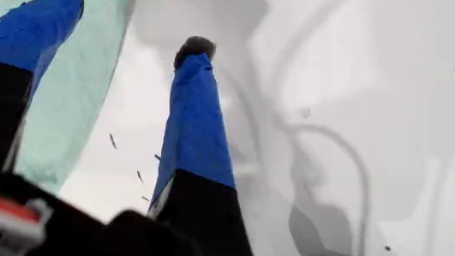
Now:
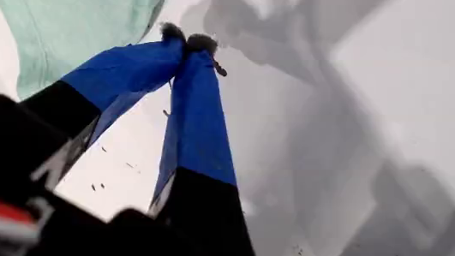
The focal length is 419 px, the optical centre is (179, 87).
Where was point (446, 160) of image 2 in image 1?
[307, 156]
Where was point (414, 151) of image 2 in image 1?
[292, 156]
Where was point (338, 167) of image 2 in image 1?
[261, 177]
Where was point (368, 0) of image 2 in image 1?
[244, 89]
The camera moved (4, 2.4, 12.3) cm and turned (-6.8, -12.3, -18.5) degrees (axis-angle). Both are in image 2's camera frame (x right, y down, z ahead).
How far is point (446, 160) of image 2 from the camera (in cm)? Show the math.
Match in image 1: (307, 156)
Lens distortion: small
Corrected for the turn = (307, 156) rotated by (6.8, 12.3, 18.5) degrees = (385, 165)
Parallax in x = 385 − 446 = -61 px
Pixels from centre = 385 − 179 = 206 px
Depth = (focal length × move right − pixels from centre × move ahead) ÷ parallax = (419 × 4 − 206 × 12.3) ÷ (-61) = (1676 − 2533.8) ÷ (-61) = -857.8 ÷ (-61) = 14.1 cm
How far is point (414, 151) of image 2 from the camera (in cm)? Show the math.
Match in image 1: (292, 156)
Lens distortion: small
Corrected for the turn = (292, 156) rotated by (6.8, 12.3, 18.5) degrees = (369, 159)
Parallax in x = 369 − 414 = -45 px
Pixels from centre = 369 − 179 = 190 px
Depth = (focal length × move right − pixels from centre × move ahead) ÷ parallax = (419 × 4 − 190 × 12.3) ÷ (-45) = (1676 − 2337) ÷ (-45) = -661 ÷ (-45) = 14.7 cm
